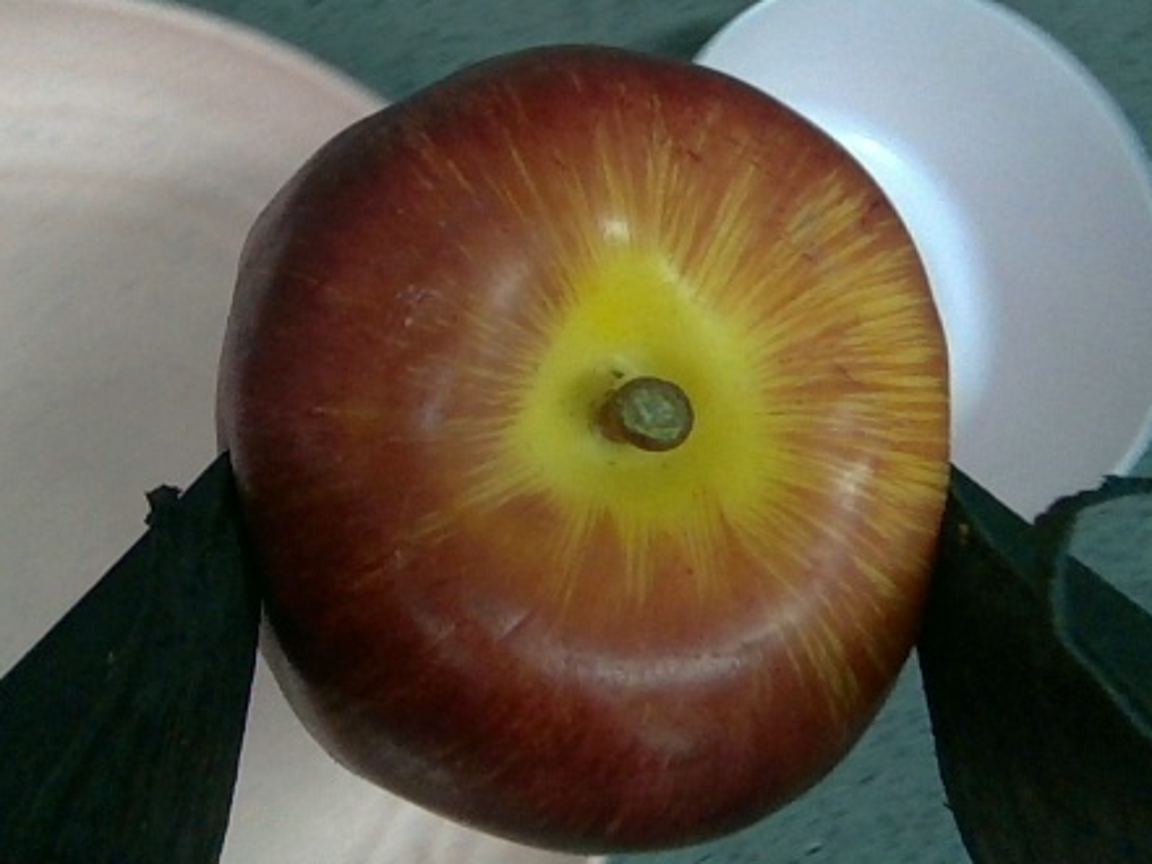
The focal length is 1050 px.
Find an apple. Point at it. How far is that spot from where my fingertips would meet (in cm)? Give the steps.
Where the fingertips would meet: at (582, 488), depth ≈ 10.2 cm
Apple: at (586, 377), depth ≈ 8.6 cm
Forward = object depth - fingertip depth = 8.6 - 10.2 = -1.6 cm
Right of the fingertips ≈ -0.1 cm
Down from the fingertips ≈ -1.2 cm
Total distance = √(forward² + right² + down²) = √((-1.6)² + (-0.1)² + (-1.2)²) = 2.0 cm
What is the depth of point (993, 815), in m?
0.085
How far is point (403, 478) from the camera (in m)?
0.083
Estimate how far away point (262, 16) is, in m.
0.232
